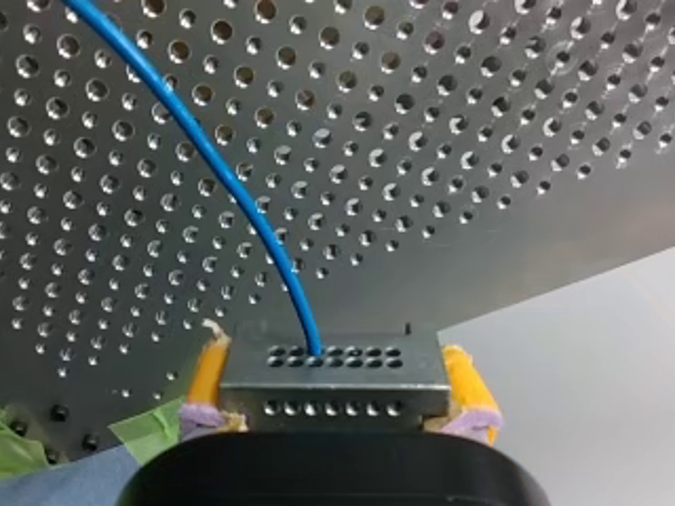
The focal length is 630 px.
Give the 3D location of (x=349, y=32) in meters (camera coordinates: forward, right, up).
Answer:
(0.271, 0.005, 0.093)

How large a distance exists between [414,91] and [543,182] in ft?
0.280

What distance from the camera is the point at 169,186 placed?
11.90 inches

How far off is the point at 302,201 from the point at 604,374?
231mm

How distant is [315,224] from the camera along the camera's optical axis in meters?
0.325

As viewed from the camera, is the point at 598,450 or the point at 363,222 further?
the point at 598,450

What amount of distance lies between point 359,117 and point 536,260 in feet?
0.424

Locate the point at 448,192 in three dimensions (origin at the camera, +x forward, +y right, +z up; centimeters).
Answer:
(31.8, 5.5, 3.0)

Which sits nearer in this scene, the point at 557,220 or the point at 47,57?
the point at 47,57

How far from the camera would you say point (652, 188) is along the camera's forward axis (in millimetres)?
328

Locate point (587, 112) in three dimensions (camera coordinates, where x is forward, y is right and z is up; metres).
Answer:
(0.303, 0.117, 0.066)

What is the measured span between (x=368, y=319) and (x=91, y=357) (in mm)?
159

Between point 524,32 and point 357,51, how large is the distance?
0.236 ft

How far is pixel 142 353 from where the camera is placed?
35.8cm

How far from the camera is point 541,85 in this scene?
0.966ft

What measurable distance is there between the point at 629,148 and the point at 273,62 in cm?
17.7

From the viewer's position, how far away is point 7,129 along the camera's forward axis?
28.0 cm

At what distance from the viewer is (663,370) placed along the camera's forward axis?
0.406 metres

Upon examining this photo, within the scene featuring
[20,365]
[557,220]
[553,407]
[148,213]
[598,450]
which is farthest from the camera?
[598,450]

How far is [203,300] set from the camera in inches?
13.44

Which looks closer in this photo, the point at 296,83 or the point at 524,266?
the point at 296,83

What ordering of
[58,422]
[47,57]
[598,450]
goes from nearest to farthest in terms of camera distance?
[47,57] < [58,422] < [598,450]

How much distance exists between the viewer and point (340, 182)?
1.015 ft
